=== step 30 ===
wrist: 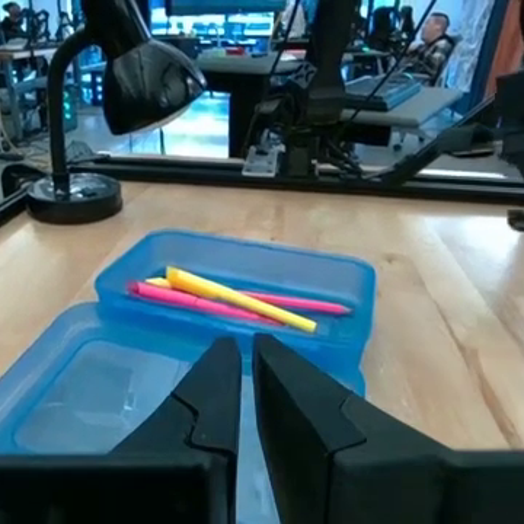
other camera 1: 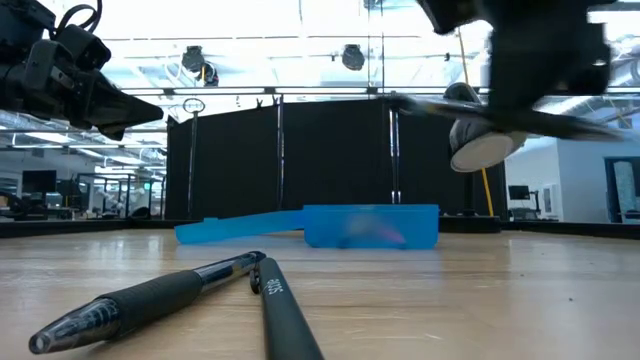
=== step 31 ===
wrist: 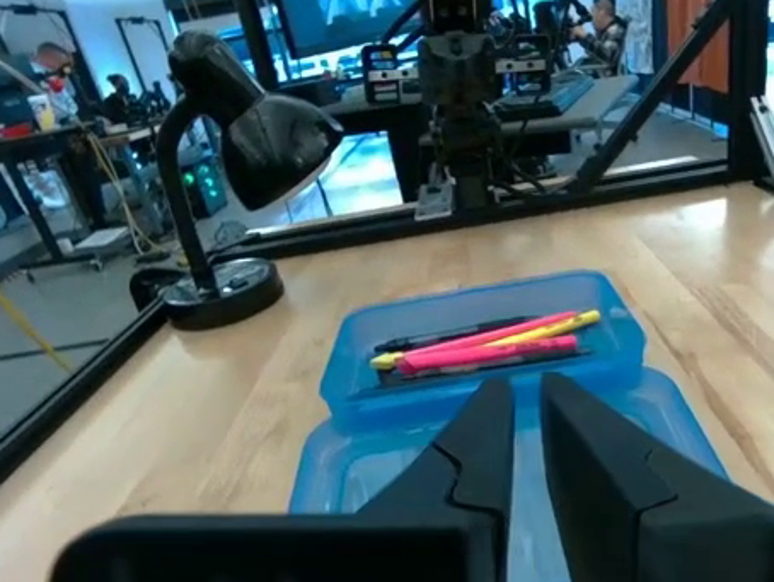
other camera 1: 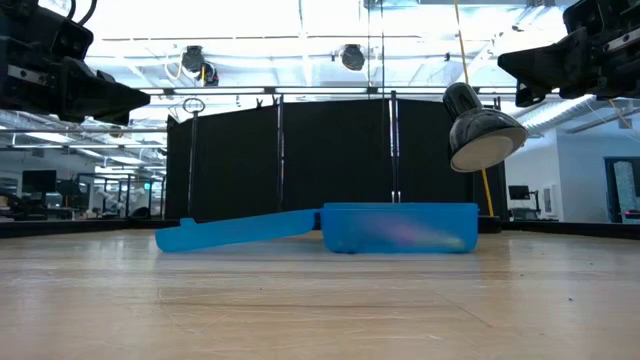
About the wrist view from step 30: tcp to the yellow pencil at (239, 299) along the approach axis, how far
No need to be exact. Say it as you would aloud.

Twenty-seven centimetres.

